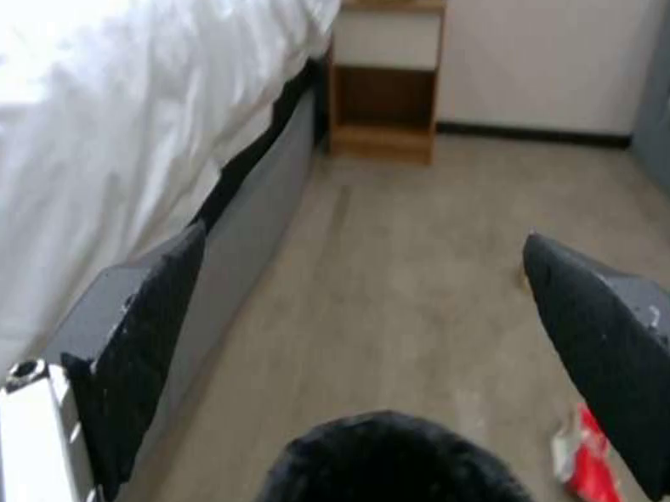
In this picture, how far from the camera is the red wrapper at pixel 591,466 (centimeters)? -> 64.7 centimetres
Estimate how far from the lens the black bag at pixel 388,471 is. [centimeters] -> 39.3 centimetres
How far back from the lens is pixel 583,232 (centimeters)? -> 124.3 centimetres
